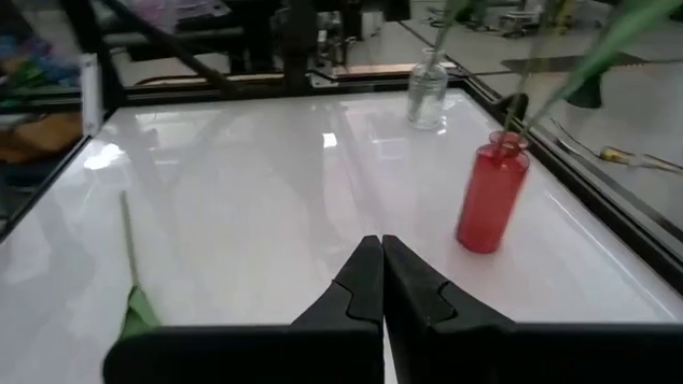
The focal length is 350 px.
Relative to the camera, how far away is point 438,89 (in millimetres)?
599

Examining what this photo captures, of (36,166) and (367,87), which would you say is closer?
(367,87)

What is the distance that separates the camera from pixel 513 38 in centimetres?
432.9

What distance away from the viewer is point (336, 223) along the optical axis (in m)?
0.436

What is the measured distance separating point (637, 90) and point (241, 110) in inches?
142.87

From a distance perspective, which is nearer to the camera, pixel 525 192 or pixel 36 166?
pixel 525 192

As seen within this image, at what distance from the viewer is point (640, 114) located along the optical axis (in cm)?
260.2

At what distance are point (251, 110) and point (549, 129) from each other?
8.062 ft

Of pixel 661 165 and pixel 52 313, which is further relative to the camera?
pixel 661 165

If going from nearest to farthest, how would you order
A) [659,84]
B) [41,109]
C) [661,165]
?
[41,109] → [661,165] → [659,84]

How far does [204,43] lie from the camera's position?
3.156 ft

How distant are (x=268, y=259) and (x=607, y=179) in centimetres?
227.6

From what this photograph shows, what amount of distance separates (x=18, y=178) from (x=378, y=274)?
1.353 meters

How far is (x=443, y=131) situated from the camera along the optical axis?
627 millimetres

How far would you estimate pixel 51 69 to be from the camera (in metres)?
1.125

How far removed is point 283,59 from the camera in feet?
2.348

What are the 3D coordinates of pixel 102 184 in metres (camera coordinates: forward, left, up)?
(0.506, 0.346, 0.011)

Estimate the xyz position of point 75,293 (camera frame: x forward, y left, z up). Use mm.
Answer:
(356, 271, -103)

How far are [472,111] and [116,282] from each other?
25.75 inches

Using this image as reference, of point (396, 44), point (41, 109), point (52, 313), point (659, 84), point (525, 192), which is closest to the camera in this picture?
point (52, 313)

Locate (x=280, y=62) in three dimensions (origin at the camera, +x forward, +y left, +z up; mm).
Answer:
(722, 126, 268)

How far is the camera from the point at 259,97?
754 mm

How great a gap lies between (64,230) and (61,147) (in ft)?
2.972
